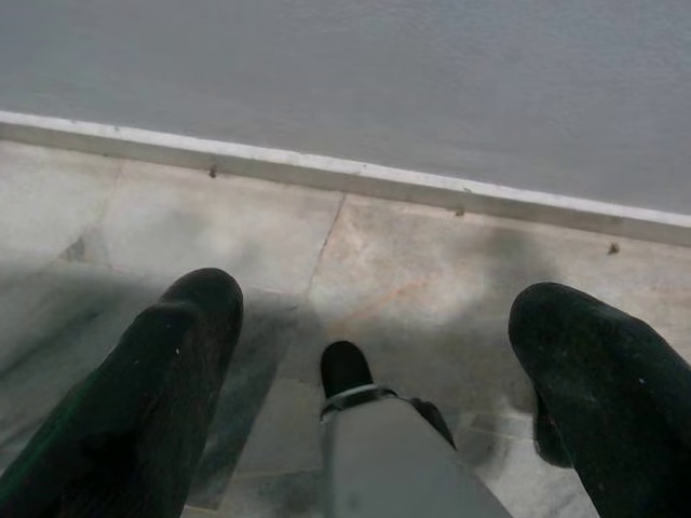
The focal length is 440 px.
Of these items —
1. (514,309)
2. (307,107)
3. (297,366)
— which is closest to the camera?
(514,309)

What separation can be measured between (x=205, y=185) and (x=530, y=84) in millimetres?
477

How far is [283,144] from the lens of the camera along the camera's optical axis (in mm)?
544

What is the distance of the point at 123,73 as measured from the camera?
0.430 m

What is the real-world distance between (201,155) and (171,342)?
0.584m

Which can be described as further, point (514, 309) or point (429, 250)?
point (429, 250)

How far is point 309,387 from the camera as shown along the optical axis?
2.051 ft

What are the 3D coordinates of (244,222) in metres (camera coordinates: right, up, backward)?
(-0.157, 0.054, -0.653)

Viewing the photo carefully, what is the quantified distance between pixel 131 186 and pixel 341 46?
17.99 inches

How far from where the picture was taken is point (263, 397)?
2.044ft

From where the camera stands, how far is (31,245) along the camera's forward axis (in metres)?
0.650

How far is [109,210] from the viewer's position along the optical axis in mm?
655

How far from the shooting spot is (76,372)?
0.631 m

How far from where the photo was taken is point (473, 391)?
24.52 inches

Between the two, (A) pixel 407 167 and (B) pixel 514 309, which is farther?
(A) pixel 407 167

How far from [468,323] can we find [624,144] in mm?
314

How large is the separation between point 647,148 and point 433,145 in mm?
203

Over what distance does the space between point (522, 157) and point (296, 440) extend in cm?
47.2

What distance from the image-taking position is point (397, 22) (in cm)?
30.8

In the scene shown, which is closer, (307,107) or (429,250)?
(307,107)

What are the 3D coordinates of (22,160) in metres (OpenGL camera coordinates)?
(-0.499, 0.151, -0.662)

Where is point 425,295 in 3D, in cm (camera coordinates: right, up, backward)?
(11.1, -5.2, -64.1)

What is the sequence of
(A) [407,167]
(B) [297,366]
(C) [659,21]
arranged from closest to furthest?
(C) [659,21], (A) [407,167], (B) [297,366]
